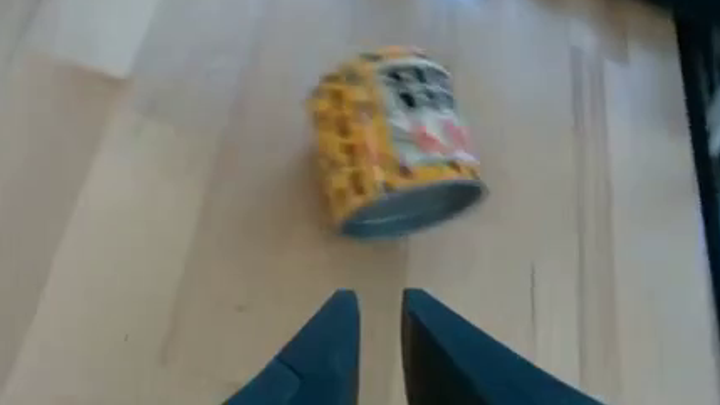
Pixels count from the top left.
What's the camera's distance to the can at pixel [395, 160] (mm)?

Depth: 202 millimeters.

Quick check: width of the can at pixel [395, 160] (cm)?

I'd put it at 6.0 centimeters.

